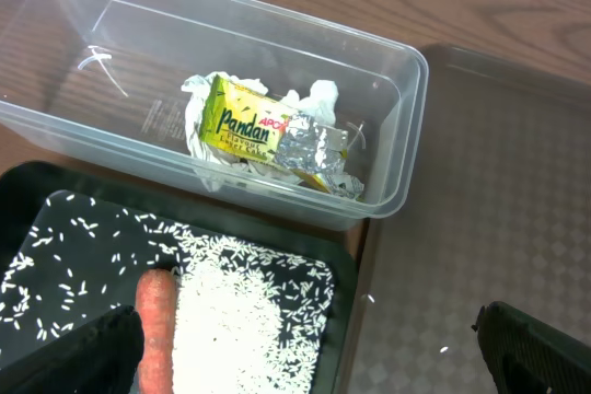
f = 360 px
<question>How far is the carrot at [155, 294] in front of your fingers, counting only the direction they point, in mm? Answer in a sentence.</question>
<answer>The axial distance from the jaws to the carrot at [155, 294] is 125 millimetres.</answer>
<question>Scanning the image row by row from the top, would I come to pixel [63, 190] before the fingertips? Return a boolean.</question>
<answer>True.</answer>
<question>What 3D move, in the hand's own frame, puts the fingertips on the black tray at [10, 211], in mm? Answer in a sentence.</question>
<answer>In gripper coordinates, the offset from the fingertips to the black tray at [10, 211] is 223 millimetres left, 54 millimetres down and 161 millimetres forward.</answer>
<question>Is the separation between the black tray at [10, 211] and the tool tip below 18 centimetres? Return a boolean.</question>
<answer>False</answer>
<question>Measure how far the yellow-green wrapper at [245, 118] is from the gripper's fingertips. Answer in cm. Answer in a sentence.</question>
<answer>The distance separating the yellow-green wrapper at [245, 118] from the fingertips is 21.3 centimetres.</answer>
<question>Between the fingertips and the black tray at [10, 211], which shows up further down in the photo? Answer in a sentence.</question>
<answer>The fingertips are further down in the photo.</answer>
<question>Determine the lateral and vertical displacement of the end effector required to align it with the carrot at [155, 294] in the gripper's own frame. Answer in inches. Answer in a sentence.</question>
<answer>To line the gripper up with the carrot at [155, 294] in its own frame, it should move 4.2 inches left and 4.0 inches down.</answer>
